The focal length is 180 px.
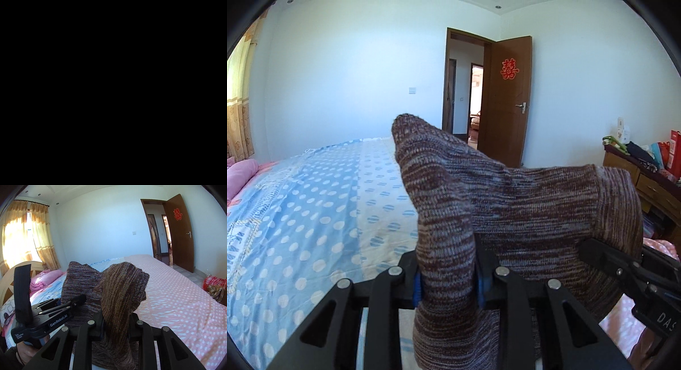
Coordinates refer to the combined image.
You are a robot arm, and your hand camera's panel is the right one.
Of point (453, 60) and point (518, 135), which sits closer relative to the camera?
point (518, 135)

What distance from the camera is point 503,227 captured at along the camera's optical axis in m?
0.126

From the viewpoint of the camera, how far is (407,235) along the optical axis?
10.98 inches

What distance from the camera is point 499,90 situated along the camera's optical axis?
2236mm

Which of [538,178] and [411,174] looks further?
[538,178]

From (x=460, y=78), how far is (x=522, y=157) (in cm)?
247.8

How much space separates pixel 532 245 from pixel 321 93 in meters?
2.447

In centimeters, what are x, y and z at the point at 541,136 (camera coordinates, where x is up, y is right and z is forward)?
(70.0, 116.6, 186.7)

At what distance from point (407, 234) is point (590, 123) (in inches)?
75.48

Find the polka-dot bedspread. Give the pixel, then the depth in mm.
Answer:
(312, 213), 294 mm

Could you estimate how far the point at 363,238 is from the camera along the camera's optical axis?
0.843 ft

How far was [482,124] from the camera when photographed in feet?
9.113

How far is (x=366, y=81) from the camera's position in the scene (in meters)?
1.655

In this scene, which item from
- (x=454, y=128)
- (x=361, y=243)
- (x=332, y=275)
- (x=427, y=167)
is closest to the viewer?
(x=427, y=167)

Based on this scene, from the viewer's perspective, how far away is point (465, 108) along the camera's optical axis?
3.800m

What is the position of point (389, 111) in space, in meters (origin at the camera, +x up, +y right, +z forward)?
(1.046, -0.768, 1.977)

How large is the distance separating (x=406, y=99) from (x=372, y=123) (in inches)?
21.81

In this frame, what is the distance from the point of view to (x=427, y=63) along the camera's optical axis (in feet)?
6.093
